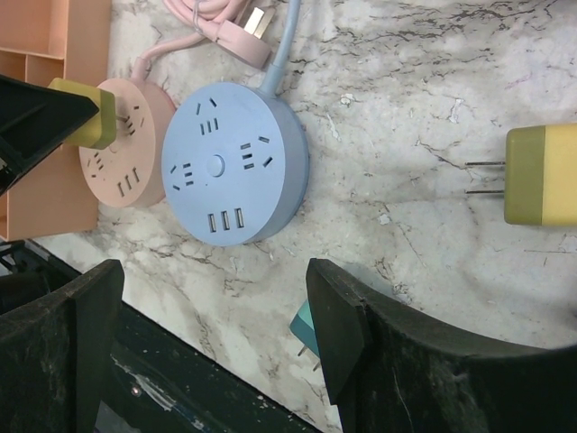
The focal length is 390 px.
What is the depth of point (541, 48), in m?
0.173
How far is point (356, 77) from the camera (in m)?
0.225
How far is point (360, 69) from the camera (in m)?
0.223
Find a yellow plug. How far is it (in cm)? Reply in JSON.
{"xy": [558, 176], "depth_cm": 15.2}
